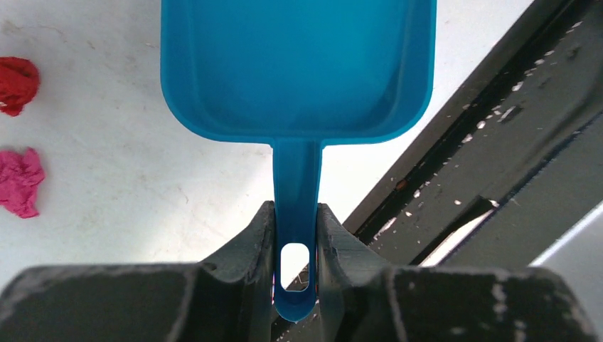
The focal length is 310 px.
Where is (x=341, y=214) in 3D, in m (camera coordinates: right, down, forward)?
(0.031, 0.034, 0.245)

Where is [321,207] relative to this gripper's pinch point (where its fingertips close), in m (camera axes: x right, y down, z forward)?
(0.009, -0.003, -0.020)

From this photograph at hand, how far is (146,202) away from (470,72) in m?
0.259

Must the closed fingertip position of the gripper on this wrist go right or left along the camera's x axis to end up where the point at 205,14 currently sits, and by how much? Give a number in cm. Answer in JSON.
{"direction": "left", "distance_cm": 4.3}

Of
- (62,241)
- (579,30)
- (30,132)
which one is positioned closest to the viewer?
(579,30)

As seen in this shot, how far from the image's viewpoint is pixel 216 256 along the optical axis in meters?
0.081

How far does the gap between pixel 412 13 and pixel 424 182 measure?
13.1 centimetres

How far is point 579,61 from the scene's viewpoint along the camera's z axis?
0.204 m

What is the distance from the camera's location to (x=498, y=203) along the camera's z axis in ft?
0.779

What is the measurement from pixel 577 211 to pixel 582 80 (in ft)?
0.330

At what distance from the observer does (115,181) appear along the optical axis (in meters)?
0.235

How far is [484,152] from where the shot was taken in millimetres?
225

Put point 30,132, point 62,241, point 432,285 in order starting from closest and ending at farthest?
point 432,285 → point 30,132 → point 62,241

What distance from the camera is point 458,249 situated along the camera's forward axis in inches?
9.78

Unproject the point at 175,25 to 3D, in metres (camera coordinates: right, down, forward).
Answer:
(-0.056, -0.064, 0.133)

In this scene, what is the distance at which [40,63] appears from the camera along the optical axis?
207 millimetres

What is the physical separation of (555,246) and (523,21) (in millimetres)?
177

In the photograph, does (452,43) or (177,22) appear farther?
(452,43)

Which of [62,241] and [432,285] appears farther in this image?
[62,241]

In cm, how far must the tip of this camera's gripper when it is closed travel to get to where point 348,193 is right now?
9.6

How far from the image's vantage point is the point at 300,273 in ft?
0.864

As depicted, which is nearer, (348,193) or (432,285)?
(432,285)

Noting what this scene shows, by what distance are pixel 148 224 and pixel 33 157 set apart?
94mm

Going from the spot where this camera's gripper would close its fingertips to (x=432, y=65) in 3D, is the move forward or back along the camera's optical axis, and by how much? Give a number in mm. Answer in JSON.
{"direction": "back", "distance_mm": 20}

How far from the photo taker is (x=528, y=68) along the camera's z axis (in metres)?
0.207

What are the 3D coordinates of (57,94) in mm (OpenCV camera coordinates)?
(-174, -55, 214)

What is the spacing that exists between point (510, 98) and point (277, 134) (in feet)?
0.590
